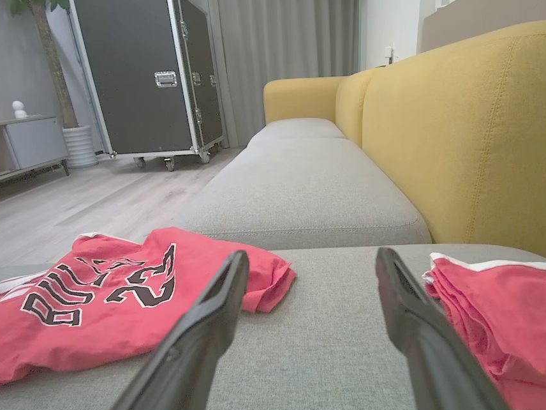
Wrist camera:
### From where the camera sits, does the surface at <194, 382> lie nearer than the garment at <58, 323>?
yes

### Depth of the surface at <484, 99> from the viewer? Roughly is fine.
492 mm

### Could you check if the surface at <399, 50> is closer to the camera than 800 mm?
no

### Tell me if the surface at <505, 380> is nearer to the camera than 100 mm.
no

### is the surface at <80, 106> further away than 5000 mm from cam
no

